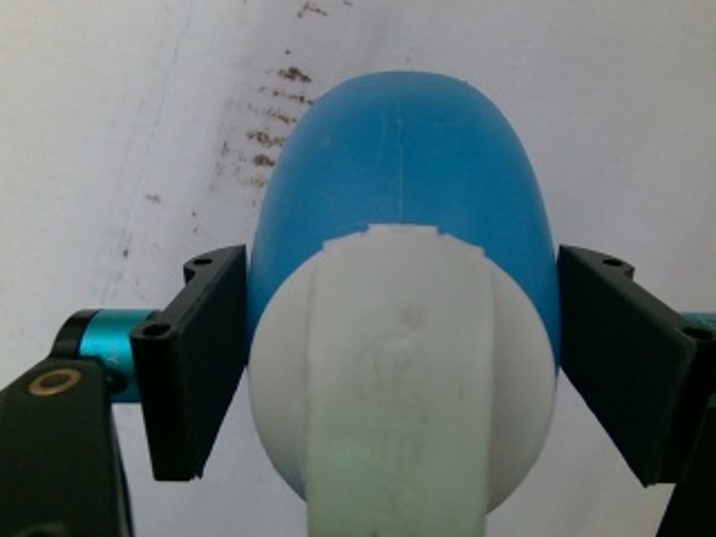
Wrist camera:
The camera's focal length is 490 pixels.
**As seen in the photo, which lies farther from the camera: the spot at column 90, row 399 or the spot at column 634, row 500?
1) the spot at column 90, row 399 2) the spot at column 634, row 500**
2

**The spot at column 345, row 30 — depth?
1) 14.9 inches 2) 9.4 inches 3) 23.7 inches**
2

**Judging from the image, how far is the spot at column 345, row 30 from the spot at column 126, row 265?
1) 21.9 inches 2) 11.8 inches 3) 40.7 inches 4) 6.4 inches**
4

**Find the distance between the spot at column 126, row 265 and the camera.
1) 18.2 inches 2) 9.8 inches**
2

